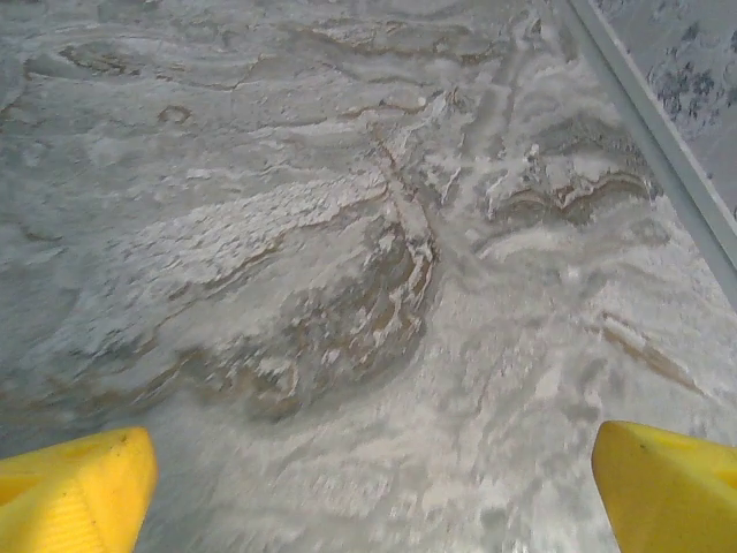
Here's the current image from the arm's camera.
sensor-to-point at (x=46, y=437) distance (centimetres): 15.8
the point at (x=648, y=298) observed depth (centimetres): 20.6
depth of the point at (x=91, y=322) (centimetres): 17.5
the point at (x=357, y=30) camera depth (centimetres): 25.1
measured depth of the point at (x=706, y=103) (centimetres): 28.1
